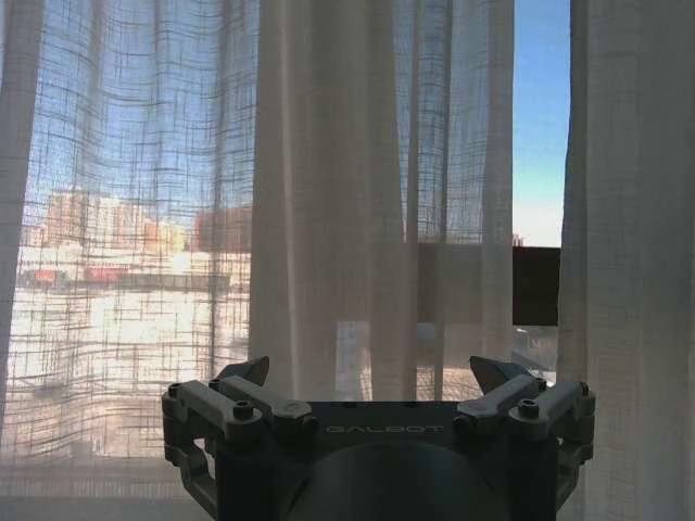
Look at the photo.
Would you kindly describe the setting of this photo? It is indoors, in front of a curtained window on a bright, sunny day.
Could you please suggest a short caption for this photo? Robot gripper facing sheer curtains
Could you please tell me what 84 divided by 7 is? 12
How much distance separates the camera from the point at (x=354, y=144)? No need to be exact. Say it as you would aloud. three hundred seventy-four centimetres
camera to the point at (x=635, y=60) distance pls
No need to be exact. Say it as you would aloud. three hundred seventy-nine centimetres
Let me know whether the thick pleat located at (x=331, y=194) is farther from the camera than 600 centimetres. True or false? false
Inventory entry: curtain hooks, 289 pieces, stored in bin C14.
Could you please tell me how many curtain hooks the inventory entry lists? The entry lists 289 pieces of curtain hooks.
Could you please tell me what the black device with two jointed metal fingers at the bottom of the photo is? It is a robot gripper.
